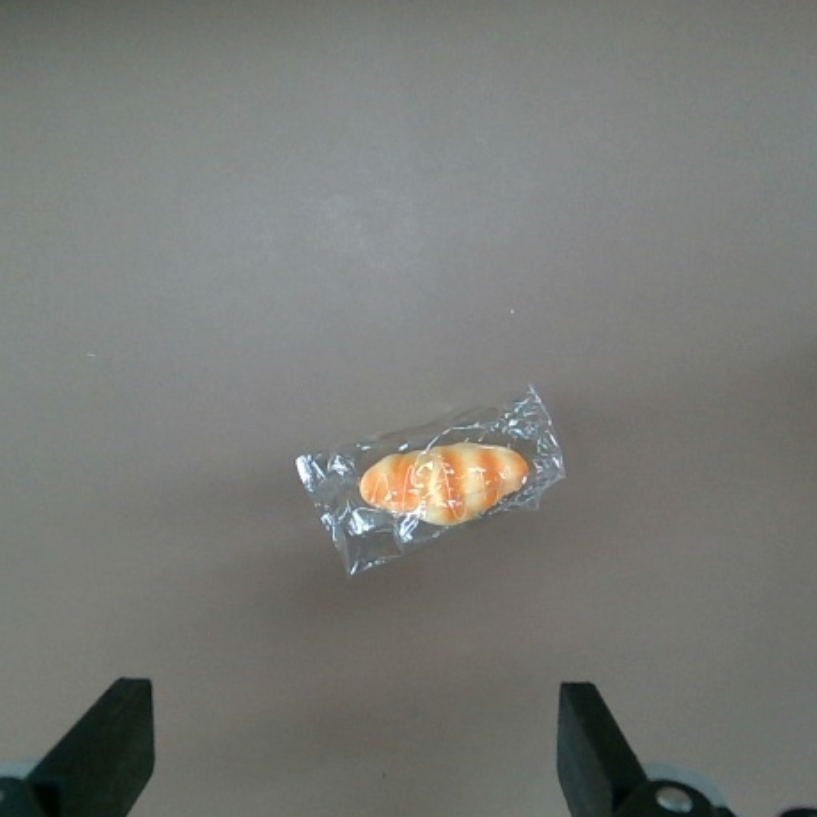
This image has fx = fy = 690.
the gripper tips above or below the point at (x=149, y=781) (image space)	above
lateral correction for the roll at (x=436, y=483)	right
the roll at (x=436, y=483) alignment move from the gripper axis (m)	right 0.041, down 0.045
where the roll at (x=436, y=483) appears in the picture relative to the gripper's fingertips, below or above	above
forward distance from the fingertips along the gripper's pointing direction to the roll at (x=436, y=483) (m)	0.367
